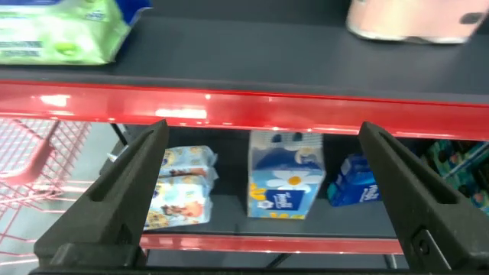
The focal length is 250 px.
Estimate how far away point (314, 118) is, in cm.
25.8
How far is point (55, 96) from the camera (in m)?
0.259
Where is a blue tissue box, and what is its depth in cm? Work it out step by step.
Pixel: (286, 160)
Edges: (249, 173), (324, 176)
Span in pixels = sqrt((324 - 249)^2 + (176 - 173)^2) = 75 px
True span ≈ 14.1 cm
Depth = focal length * true span / span in pixels = 250 * 14.1 / 75 = 47.0 cm
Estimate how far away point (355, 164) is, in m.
0.535
